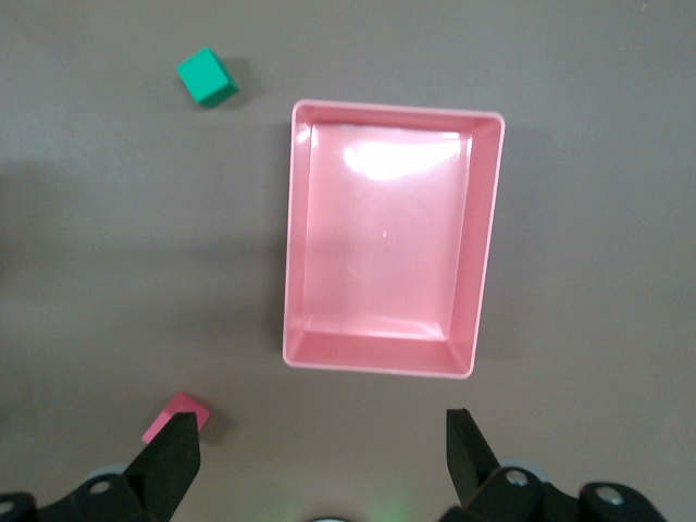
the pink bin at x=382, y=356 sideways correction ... Right 58 mm.
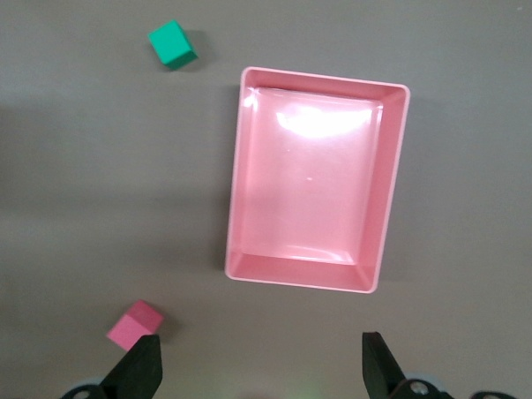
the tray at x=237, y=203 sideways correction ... Left 63 mm.
